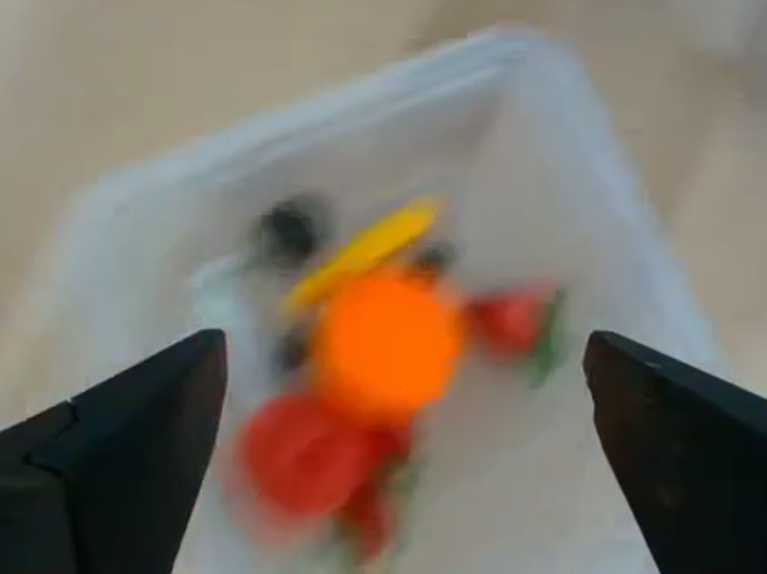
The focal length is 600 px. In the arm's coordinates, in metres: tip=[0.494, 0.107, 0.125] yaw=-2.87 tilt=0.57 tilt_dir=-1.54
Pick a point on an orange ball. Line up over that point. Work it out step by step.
Orange ball: at (389, 335)
Spot straight below the gripper: (349, 369)
Gap right in the image ≈ 0.013 m
Gap up in the image ≈ 0.011 m
Image right, in the arm's axes = (cos(yaw), sin(yaw)) = (cos(-2.87), sin(-2.87)) = (-0.963, -0.268)
Image up, in the arm's axes = (-sin(yaw), cos(yaw)) = (0.268, -0.963)
Move = gap right × image right + gap up × image up = 0.013 × (-0.963, -0.268) + 0.011 × (0.268, -0.963) = (-0.010, -0.014) m
New position = tip + move = (0.494, 0.107) + (-0.010, -0.014) = (0.484, 0.093) m
Distance to move = √((-0.010)² + (-0.014)²) = 0.017 m
Lined up already (within 0.02 m)? 0.017 < 0.02, so yes
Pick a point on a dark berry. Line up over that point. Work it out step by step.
Dark berry: at (295, 223)
Spot straight below the gripper: (349, 369)
Gap right in the image ≈ -0.016 m
Gap up in the image ≈ 0.053 m
Image right, in the arm's axes = (cos(yaw), sin(yaw)) = (cos(-2.87), sin(-2.87)) = (-0.963, -0.268)
Image up, in the arm's axes = (-sin(yaw), cos(yaw)) = (0.268, -0.963)
Move = gap right × image right + gap up × image up = -0.016 × (-0.963, -0.268) + 0.053 × (0.268, -0.963) = (0.030, -0.047) m
New position = tip + move = (0.494, 0.107) + (0.030, -0.047) = (0.524, 0.060) m
Distance to move = √(0.030² + (-0.047)²) = 0.056 m
Lined up already (within 0.02 m)? 0.056 ≥ 0.02, so no
